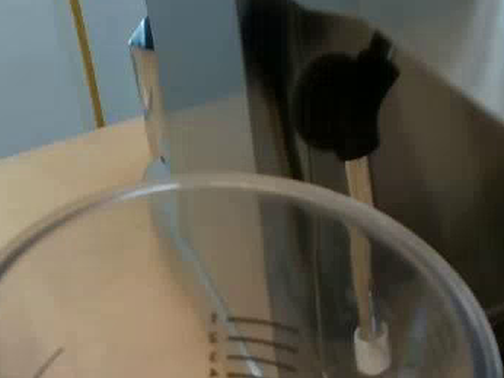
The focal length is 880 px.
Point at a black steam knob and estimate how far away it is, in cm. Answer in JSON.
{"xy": [340, 91], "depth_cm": 23.8}
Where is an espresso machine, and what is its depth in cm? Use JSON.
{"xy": [411, 44], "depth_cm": 16.3}
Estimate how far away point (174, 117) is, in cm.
36.0
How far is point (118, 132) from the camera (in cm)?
58.9
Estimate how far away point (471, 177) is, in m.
0.29
